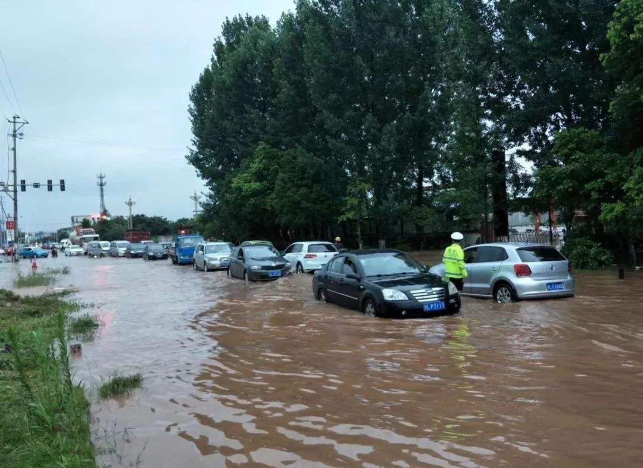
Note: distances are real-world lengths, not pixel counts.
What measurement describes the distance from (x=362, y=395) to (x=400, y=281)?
16.4 ft

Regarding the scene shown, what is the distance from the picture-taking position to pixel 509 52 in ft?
76.0

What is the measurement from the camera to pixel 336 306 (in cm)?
1255

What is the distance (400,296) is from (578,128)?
1366 cm

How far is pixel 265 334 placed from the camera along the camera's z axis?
9945 millimetres

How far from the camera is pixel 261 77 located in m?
41.5

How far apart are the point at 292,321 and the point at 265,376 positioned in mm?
4244

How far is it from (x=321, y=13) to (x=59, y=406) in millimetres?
31133

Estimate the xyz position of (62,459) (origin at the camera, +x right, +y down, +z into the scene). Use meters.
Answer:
(-1.96, 1.71, 4.18)

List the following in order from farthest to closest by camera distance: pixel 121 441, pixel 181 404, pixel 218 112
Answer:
1. pixel 218 112
2. pixel 181 404
3. pixel 121 441

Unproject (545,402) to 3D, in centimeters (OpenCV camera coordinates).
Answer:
(221, 166, 543)

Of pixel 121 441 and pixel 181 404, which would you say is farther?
pixel 181 404

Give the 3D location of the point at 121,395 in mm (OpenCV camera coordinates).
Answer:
(-2340, 1887, 6457)

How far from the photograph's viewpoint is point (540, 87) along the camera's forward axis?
75.5 ft

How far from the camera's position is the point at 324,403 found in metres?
5.77

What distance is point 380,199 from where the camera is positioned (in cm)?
3175

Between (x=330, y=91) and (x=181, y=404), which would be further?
(x=330, y=91)

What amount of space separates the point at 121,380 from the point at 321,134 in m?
30.8

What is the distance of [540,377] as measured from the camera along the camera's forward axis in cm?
638

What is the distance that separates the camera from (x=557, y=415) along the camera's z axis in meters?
5.07

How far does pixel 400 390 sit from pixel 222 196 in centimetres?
4137

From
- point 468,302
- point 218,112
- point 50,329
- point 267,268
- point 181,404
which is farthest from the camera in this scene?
point 218,112

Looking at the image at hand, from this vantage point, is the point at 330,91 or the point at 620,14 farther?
the point at 330,91
